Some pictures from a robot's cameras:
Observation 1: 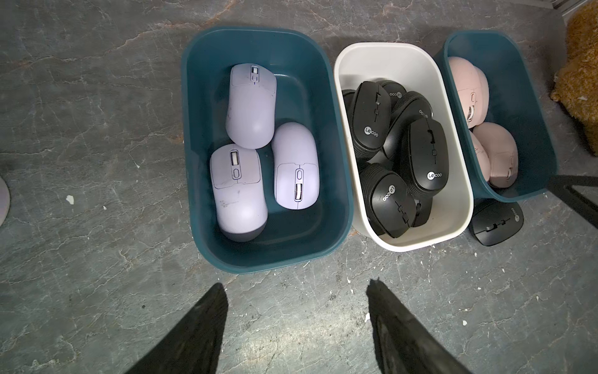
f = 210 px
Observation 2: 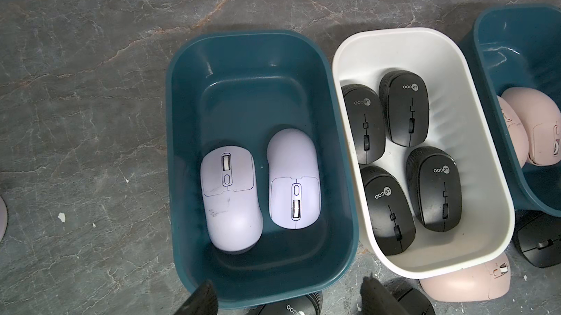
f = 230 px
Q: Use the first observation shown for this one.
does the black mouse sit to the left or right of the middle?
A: right
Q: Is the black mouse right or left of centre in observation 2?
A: right
